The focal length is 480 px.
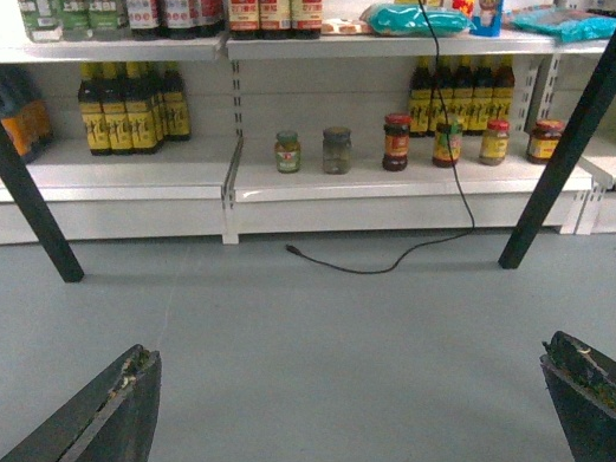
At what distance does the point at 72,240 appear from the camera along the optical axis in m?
1.235

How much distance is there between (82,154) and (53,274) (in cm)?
38.6

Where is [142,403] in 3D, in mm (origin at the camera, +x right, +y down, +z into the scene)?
(-33, 34, 93)

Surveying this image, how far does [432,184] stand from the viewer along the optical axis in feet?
3.838

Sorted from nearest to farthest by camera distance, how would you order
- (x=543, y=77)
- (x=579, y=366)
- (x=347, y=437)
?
1. (x=579, y=366)
2. (x=347, y=437)
3. (x=543, y=77)

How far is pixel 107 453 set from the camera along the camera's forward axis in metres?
0.079

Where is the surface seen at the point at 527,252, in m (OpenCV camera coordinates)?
(0.557, 0.054, 1.210)

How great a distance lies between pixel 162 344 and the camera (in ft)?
3.002

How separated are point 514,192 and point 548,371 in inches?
46.68

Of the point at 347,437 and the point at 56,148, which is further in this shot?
the point at 56,148

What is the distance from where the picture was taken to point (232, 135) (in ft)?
4.849

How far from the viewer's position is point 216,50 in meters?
1.043

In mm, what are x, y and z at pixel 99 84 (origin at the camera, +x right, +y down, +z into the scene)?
(-540, -381, 1243)

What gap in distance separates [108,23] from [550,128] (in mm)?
1086

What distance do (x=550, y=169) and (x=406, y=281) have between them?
38.0 cm

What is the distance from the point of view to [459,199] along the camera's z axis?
119.9 cm

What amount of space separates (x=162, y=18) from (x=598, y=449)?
1.229 metres

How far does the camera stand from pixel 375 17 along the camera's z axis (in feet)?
3.486

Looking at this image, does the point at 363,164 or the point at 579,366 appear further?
the point at 363,164

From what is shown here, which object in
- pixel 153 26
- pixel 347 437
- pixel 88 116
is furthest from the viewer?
pixel 88 116

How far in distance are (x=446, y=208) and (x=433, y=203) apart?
1.50 inches

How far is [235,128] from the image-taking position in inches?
57.86

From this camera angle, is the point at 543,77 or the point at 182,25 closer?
the point at 182,25
